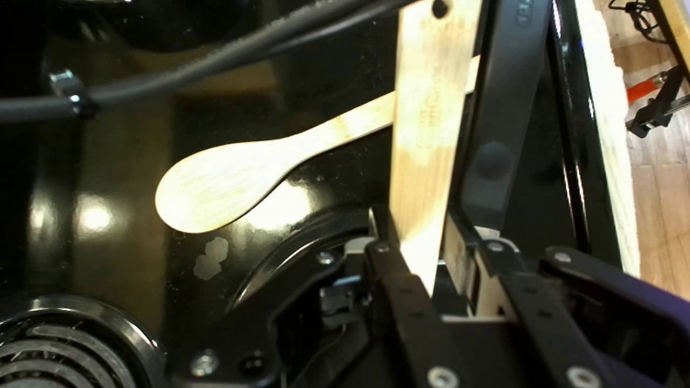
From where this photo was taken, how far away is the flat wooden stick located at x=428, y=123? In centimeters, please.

Approximately 14.3 centimeters.

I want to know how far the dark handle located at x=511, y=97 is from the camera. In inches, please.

Maybe 8.0 inches.

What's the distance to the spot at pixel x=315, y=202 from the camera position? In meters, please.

I'd say 0.296 meters.

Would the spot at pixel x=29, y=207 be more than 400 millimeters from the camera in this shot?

no

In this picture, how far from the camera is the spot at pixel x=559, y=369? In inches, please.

2.8 inches from the camera.

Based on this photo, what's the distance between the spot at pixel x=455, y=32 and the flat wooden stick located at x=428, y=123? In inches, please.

Roughly 1.2 inches.

